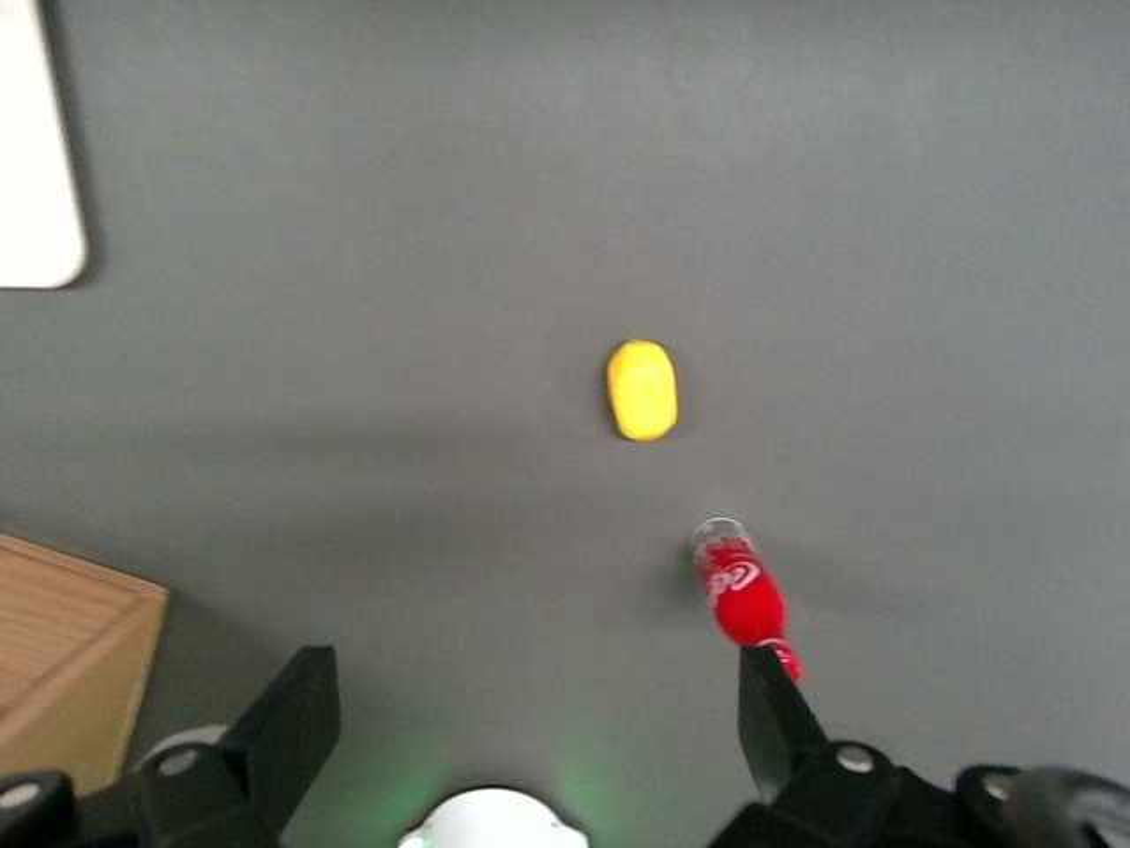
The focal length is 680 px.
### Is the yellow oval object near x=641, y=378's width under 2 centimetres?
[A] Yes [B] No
B

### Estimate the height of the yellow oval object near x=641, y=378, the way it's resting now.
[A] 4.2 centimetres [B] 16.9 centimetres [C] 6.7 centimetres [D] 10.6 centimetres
A

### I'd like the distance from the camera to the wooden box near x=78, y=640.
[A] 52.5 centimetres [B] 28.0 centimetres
A

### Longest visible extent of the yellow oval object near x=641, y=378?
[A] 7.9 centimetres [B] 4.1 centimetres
A

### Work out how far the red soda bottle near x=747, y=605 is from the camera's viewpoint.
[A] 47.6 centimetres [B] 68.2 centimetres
A

